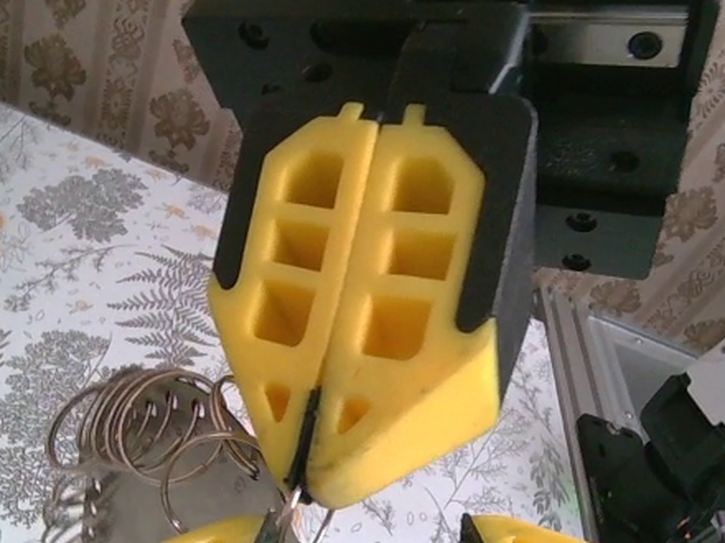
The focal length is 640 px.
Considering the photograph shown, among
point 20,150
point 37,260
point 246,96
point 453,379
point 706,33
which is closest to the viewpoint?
point 453,379

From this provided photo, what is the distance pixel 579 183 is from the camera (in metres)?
0.142

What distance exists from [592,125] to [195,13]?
0.276ft

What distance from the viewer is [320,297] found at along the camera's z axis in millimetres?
105

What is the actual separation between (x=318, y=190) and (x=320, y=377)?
3.6cm

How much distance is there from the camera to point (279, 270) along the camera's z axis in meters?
0.109

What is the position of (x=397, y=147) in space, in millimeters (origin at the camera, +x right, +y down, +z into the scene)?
(6, -21, 109)

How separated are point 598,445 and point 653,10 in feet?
1.787

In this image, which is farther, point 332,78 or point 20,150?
point 20,150

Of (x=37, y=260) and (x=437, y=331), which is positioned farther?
(x=37, y=260)

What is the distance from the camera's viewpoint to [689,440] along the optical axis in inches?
18.20

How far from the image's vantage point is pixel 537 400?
2.032 feet

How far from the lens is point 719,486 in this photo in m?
0.453

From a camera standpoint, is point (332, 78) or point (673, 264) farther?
point (673, 264)

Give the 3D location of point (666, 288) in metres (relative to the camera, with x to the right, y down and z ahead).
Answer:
(0.373, 0.022, 0.787)

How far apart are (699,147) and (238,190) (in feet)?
2.271

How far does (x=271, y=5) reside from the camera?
132mm

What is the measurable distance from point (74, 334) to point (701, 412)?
18.15 inches

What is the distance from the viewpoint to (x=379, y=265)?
104 mm

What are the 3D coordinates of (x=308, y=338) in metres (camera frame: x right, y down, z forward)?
(-0.009, 0.011, 0.104)

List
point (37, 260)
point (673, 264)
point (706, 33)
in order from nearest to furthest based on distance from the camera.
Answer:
point (706, 33) → point (37, 260) → point (673, 264)

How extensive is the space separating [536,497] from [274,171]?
48.3 centimetres

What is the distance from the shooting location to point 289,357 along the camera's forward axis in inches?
4.08
